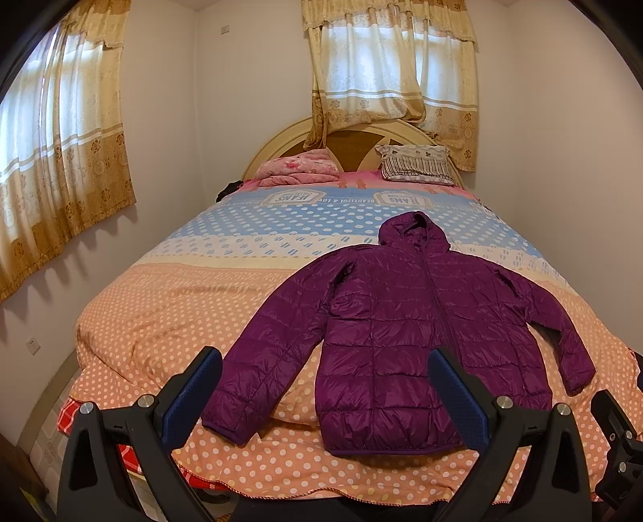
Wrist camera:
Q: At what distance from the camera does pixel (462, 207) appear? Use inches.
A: 42.5 in
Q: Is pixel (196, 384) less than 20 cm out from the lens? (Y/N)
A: Y
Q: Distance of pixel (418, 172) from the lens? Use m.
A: 1.555 m
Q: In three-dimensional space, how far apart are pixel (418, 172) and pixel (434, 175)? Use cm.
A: 12.3 cm
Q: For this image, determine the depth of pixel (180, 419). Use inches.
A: 2.6 in
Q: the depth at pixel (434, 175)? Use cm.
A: 154.2 cm
